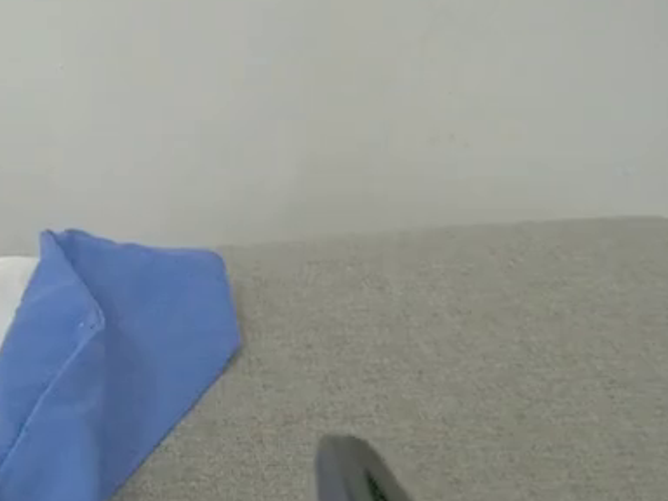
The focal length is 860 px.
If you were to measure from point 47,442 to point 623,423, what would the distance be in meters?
0.193

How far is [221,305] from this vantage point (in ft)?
1.131

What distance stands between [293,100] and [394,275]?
18.7 centimetres

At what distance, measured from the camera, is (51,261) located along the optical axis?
0.315m

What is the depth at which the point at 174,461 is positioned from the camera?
269 millimetres

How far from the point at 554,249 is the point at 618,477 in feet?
0.545

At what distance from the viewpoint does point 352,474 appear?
0.100 metres

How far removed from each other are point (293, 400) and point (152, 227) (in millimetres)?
295

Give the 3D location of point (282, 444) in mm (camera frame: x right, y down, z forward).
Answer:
(-17, 64, 282)

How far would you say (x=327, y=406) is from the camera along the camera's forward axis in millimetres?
302

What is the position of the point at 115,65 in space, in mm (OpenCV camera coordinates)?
(-131, -111, 512)

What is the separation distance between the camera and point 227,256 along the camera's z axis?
1.334 ft

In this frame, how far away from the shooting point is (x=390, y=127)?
0.569 m

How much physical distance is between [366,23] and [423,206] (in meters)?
0.132

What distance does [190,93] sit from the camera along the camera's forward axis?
0.531 metres

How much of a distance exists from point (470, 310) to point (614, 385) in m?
0.066

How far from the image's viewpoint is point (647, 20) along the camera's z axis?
1.860 ft

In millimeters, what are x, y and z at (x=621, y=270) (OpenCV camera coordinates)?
(126, 11, 420)
